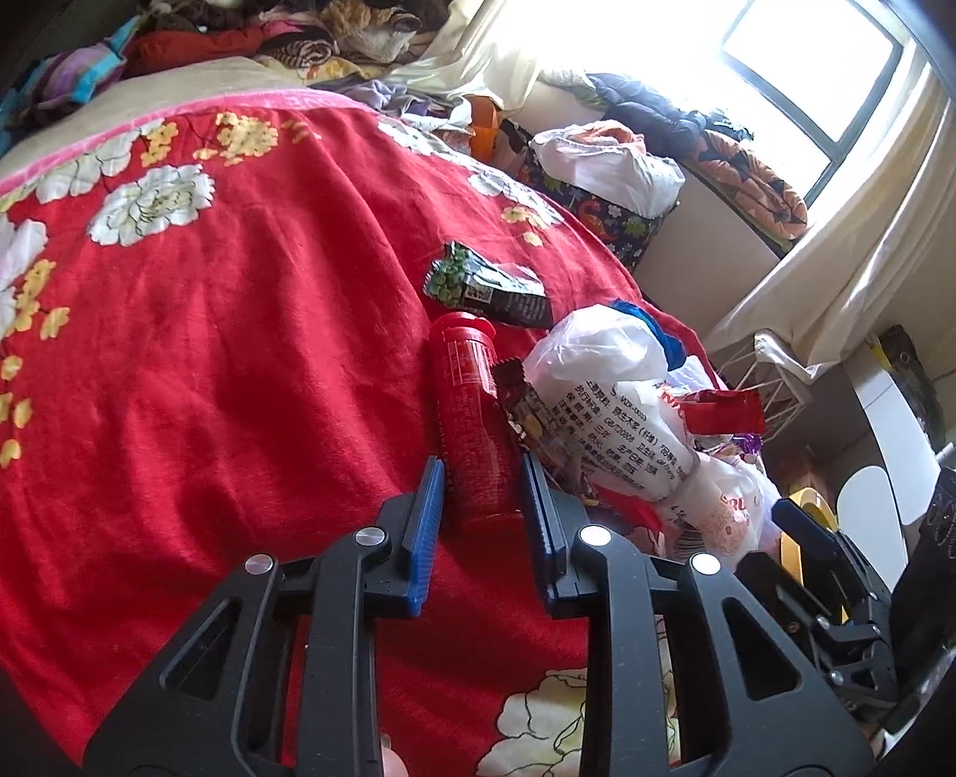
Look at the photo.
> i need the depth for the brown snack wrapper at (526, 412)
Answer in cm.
Roughly 13.0 cm from the viewpoint.
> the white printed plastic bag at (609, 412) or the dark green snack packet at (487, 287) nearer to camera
The white printed plastic bag is closest.
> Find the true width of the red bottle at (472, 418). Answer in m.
roughly 0.026 m
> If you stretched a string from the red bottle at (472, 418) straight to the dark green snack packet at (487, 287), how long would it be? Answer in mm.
Just about 84 mm.
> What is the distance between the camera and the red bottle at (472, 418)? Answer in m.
Somewhere near 0.132 m.
